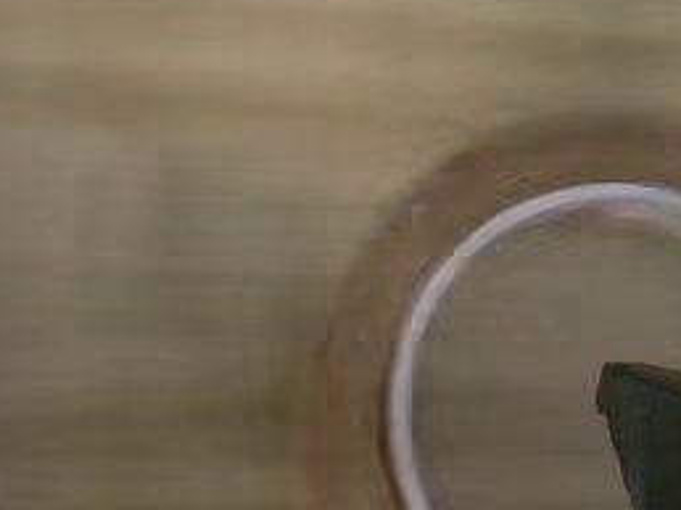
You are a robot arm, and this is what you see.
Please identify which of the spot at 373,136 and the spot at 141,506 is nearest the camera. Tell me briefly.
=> Closer: the spot at 141,506
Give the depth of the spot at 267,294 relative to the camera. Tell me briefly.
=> 0.155 meters, roughly.
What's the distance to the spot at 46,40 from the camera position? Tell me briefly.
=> Roughly 0.160 meters.
